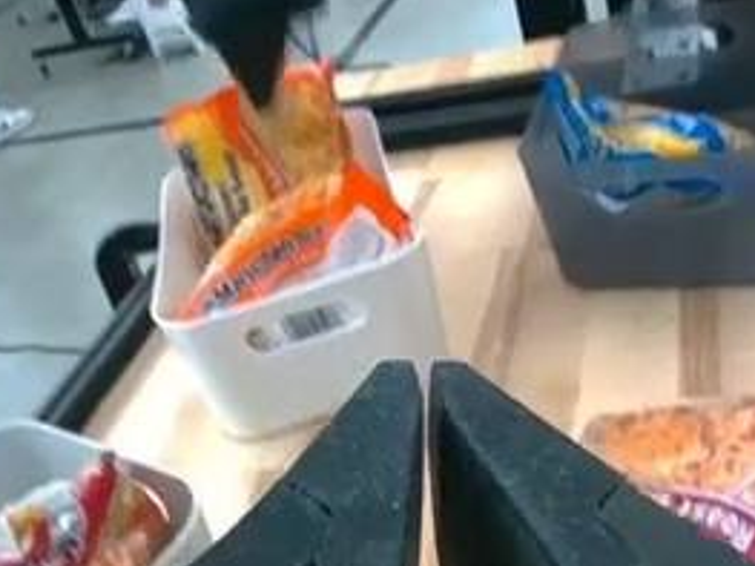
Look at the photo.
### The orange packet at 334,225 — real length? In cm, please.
9.9

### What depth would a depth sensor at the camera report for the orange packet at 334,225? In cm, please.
44.9

